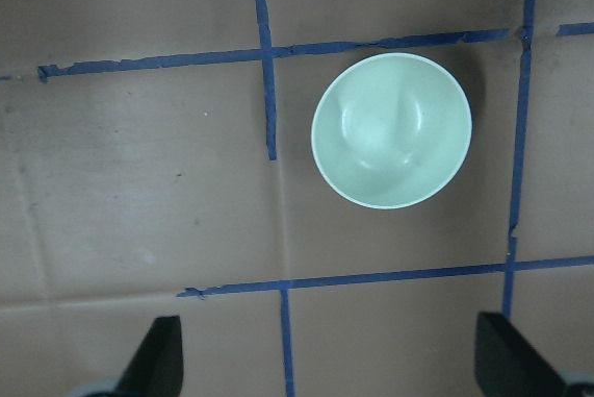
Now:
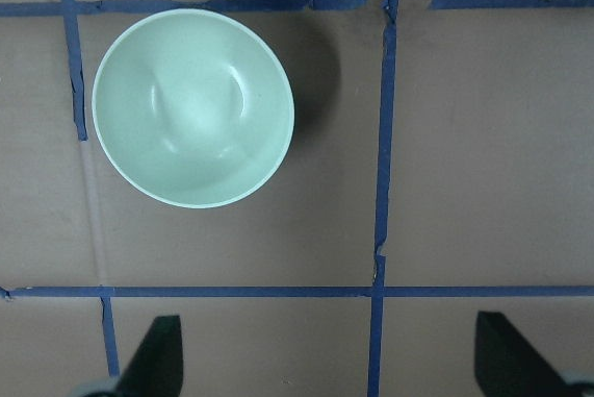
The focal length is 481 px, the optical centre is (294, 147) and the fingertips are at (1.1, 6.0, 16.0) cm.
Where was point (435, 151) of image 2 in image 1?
[559, 149]
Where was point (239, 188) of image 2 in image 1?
[421, 191]
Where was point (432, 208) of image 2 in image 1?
[556, 195]
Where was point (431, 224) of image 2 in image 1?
[555, 208]
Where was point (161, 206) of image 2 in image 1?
[348, 209]
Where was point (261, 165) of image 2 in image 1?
[435, 171]
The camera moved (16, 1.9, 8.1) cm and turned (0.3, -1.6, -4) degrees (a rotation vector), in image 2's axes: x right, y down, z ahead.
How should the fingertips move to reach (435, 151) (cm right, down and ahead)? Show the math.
Match in image 1: (559, 149)
Lens distortion: small
Without the rotation = (559, 149) rotated by (-0.3, 1.6, 4) degrees = (576, 171)
Shift in x = 576 − 435 = 141 px
Pixels from centre = 576 − 294 = 282 px
Depth = (focal length × move right − pixels from centre × move ahead) ÷ shift = (481 × 16 − 282 × 8.1) ÷ 141 = (7696 − 2284.2) ÷ 141 = 5411.8 ÷ 141 = 38.4 cm
Right of the camera = (x − centre x) × depth ÷ focal length = (435 − 294) × 38.4 ÷ 481 = 11.3 cm
Down from the camera = (y − centre y) × depth ÷ focal length = (151 − 147) × 38.4 ÷ 481 = 0.3 cm
Offset = (right, down, depth) − fingertips = (11.3, 0.3, 38.4) − (1.1, 6.0, 16.0) = (10.2, -5.7, 22.4) cm
Between the fingers? no
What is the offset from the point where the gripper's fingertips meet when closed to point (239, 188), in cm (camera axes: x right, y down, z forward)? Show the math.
Match in image 1: (421, 191)
Lens distortion: small
Without the rotation = (421, 191) rotated by (-0.3, 1.6, 4) degrees = (432, 203)
Shift in x = 432 − 239 = 193 px
Pixels from centre = 432 − 294 = 138 px
Depth = (focal length × move right − pixels from centre × move ahead) ÷ shift = (481 × 16 − 138 × 8.1) ÷ 193 = (7696 − 1117.8) ÷ 193 = 6578.2 ÷ 193 = 34.1 cm
Right of the camera = (x − centre x) × depth ÷ focal length = (239 − 294) × 34.1 ÷ 481 = -3.9 cm
Down from the camera = (y − centre y) × depth ÷ focal length = (188 − 147) × 34.1 ÷ 481 = 2.9 cm
Offset = (right, down, depth) − fingertips = (-3.9, 2.9, 34.1) − (1.1, 6.0, 16.0) = (-5.0, -3.1, 18.1) cm
Between the fingers? no
